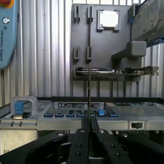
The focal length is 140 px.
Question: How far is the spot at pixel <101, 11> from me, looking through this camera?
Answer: Approximately 14.7 inches.

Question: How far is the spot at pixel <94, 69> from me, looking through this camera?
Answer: Approximately 12.5 inches.

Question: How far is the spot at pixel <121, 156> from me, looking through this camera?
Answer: Approximately 2.9 inches.

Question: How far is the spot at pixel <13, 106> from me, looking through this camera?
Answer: Approximately 9.6 inches.

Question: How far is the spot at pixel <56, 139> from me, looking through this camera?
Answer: Approximately 3.8 inches.

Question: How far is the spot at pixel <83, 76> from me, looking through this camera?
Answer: Approximately 13.9 inches.

